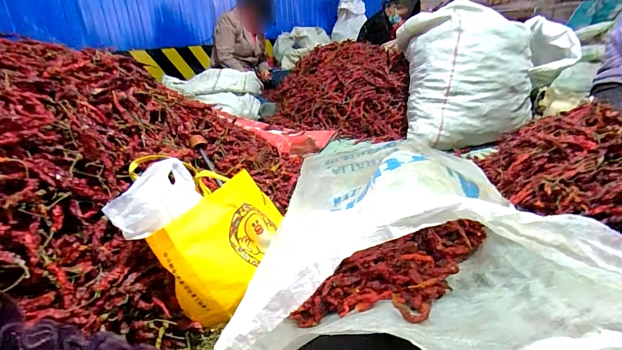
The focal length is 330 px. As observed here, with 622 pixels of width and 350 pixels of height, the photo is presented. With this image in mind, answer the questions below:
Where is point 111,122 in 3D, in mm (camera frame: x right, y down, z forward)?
(-417, -110, 697)

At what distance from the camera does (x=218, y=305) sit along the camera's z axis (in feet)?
1.73

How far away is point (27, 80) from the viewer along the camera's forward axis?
25.16 inches

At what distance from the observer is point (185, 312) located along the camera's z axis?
1.712 ft

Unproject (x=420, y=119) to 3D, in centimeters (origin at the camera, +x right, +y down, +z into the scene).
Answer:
(42.9, -21.8, 130.4)

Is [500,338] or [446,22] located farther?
[446,22]

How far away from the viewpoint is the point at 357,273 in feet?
2.00

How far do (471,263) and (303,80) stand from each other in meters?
1.29

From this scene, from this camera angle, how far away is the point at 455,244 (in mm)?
711

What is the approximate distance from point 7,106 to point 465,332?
0.79 m

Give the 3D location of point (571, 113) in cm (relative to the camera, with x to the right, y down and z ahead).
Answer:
(70.3, -16.7, 89.8)

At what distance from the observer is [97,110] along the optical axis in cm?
69.3

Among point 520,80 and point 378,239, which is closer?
point 378,239

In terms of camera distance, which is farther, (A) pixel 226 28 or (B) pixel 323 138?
(A) pixel 226 28

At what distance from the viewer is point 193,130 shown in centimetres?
85.3

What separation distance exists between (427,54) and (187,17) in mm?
1819

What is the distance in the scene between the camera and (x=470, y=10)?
4.130 ft

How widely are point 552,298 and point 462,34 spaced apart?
1054 mm

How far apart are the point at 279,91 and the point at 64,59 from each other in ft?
4.25

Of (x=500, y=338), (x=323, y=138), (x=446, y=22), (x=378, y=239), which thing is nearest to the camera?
(x=378, y=239)

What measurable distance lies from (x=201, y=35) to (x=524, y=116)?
2.11m

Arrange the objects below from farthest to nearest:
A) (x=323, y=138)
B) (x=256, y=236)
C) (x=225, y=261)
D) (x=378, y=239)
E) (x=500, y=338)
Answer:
(x=323, y=138) → (x=256, y=236) → (x=225, y=261) → (x=500, y=338) → (x=378, y=239)

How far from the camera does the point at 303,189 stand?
33.31 inches
